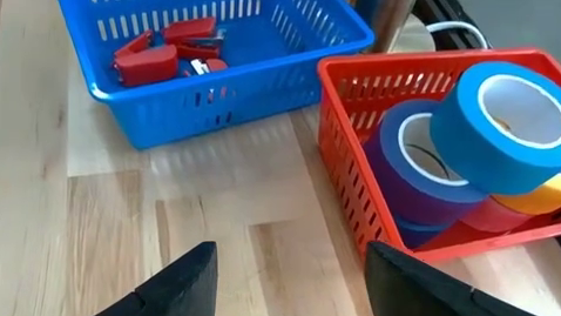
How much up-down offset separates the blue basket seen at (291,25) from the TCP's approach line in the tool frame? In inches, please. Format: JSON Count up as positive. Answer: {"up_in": 2.8}
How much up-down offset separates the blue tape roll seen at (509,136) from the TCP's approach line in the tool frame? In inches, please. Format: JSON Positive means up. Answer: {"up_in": 0.8}
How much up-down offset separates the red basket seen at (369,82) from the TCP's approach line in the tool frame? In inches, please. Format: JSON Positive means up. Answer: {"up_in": 1.5}
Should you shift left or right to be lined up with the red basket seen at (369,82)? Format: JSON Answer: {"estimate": "right"}
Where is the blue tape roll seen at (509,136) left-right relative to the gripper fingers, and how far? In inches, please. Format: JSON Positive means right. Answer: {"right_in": 3.7}
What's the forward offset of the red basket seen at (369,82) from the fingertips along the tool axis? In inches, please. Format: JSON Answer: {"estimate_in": 4.9}
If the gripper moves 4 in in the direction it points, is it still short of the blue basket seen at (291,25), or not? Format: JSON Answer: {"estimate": true}
